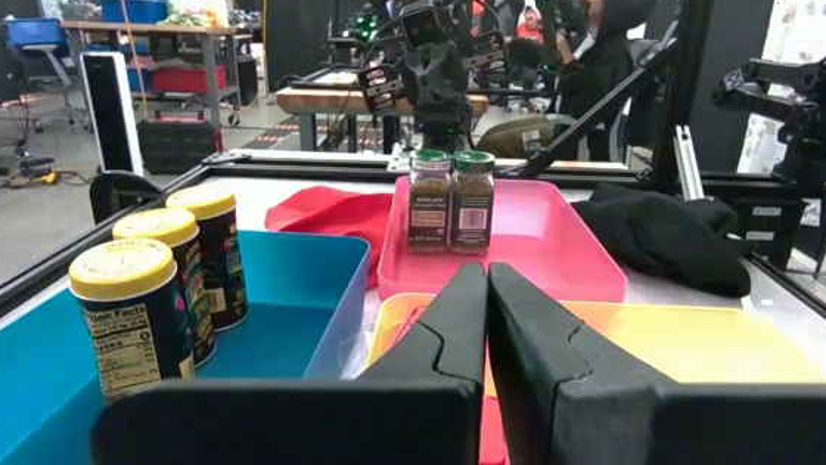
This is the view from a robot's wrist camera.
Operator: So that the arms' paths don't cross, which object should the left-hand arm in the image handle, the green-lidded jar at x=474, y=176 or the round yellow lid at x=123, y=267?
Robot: the round yellow lid
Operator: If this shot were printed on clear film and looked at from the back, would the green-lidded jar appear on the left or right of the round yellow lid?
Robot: left
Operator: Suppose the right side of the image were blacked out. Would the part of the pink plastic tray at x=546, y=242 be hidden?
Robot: yes
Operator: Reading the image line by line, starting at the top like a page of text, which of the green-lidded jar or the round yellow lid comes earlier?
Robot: the green-lidded jar
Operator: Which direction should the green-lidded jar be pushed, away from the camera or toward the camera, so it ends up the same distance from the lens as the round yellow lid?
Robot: toward the camera
